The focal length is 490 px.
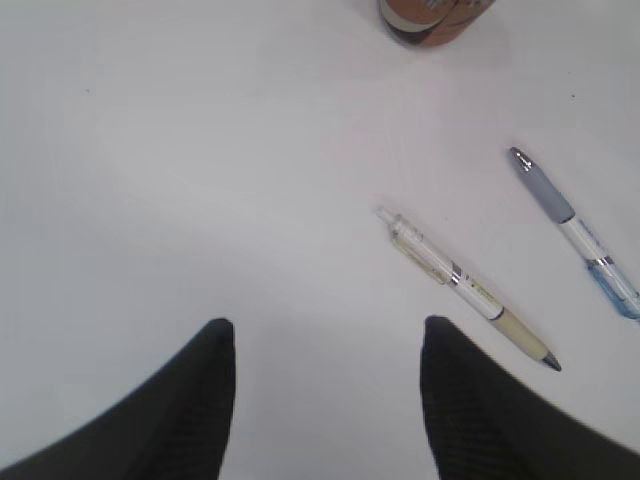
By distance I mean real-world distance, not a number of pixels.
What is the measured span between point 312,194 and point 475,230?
10.5cm

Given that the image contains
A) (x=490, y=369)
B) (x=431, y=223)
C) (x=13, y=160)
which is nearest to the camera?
(x=490, y=369)

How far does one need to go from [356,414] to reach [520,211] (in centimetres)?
16.0

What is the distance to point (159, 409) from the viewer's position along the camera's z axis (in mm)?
79

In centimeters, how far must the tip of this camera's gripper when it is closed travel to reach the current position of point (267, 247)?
16.7

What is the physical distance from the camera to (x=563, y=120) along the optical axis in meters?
0.319

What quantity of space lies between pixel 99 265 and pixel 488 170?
0.770 ft

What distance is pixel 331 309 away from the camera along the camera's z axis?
0.289 m

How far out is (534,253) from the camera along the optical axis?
0.313 metres

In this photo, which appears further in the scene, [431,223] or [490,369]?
[431,223]

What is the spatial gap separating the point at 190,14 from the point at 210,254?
13.6cm

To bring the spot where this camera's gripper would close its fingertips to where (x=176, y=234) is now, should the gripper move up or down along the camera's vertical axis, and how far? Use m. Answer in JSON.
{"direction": "up", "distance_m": 0.025}

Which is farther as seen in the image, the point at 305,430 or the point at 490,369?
the point at 305,430

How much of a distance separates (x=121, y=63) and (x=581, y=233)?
0.290m

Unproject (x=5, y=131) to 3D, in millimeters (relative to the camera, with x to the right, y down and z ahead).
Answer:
(-165, -48, 261)

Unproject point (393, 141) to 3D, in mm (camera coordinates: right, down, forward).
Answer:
(44, -49, 298)

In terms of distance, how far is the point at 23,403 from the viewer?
0.259 meters

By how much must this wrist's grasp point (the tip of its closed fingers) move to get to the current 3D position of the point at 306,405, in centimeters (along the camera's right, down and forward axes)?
(-1.1, 7.3, 16.4)

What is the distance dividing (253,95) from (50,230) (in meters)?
0.132

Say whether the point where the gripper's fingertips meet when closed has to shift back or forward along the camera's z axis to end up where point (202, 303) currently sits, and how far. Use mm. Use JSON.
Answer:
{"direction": "forward", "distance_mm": 155}

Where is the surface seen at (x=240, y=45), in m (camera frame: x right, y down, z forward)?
(-0.046, -0.102, 0.284)

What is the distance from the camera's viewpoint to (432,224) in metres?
0.301

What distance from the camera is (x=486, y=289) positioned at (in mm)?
306

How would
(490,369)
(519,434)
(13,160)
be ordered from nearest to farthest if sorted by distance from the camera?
(519,434) → (490,369) → (13,160)

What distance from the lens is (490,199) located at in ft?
1.012

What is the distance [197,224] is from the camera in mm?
277

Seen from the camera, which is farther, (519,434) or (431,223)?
(431,223)
